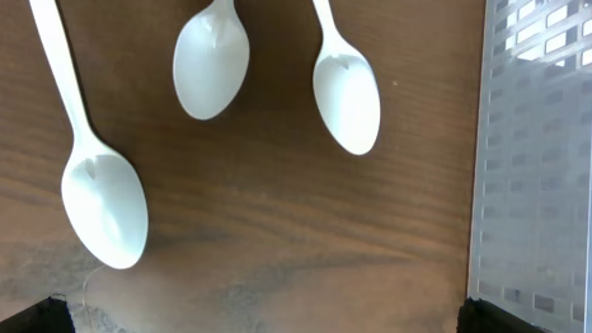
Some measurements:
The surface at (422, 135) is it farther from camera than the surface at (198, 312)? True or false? True
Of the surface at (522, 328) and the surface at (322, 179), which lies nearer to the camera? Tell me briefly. the surface at (522, 328)
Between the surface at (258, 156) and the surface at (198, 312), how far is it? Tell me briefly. About 0.086 m apart.
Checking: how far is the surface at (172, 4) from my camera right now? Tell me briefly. About 0.215 m from the camera.
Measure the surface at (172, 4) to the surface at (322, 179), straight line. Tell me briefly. Just about 0.123 m.
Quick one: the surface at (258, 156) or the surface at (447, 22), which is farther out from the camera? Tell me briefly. The surface at (447, 22) is farther.
